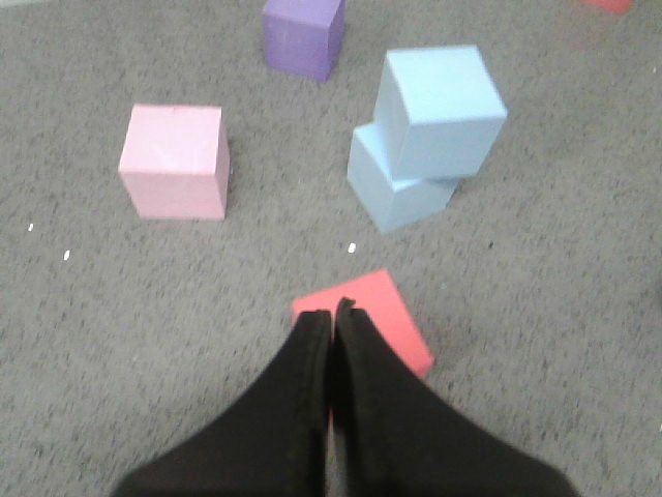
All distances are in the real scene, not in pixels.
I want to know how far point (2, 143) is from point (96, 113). 2.9 inches
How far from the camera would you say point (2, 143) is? 16.2 inches
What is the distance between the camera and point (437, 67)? 12.3 inches
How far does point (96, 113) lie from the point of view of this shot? 17.1 inches
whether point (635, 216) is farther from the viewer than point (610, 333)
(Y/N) Y
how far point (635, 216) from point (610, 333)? 4.4 inches
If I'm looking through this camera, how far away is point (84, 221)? 14.9 inches
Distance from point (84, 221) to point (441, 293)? 10.5 inches
